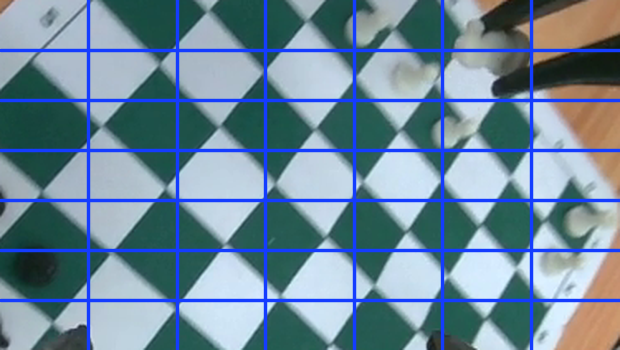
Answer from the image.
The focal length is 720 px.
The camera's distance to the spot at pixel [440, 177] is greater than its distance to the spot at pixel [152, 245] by 3.6 inches.
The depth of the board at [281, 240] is 13.2 inches.
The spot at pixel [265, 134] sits 13.2 inches from the camera.
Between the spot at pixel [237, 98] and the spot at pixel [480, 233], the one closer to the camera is the spot at pixel [237, 98].
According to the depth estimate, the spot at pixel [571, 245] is 17.5 inches from the camera.
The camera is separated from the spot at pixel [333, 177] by 14.0 inches.
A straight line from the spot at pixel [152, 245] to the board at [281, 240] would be 2.5 inches long.
